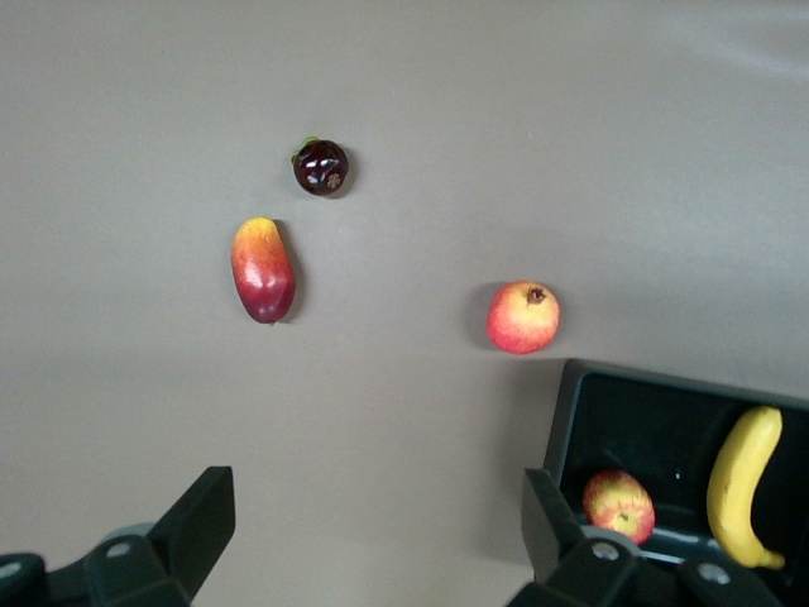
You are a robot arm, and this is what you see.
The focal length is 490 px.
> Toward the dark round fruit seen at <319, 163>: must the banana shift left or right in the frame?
left
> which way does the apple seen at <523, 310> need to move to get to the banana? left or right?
right
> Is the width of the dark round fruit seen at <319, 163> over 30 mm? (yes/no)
yes
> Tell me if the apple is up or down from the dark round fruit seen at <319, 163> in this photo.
down
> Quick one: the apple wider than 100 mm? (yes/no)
no
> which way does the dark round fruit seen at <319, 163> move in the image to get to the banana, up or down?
down
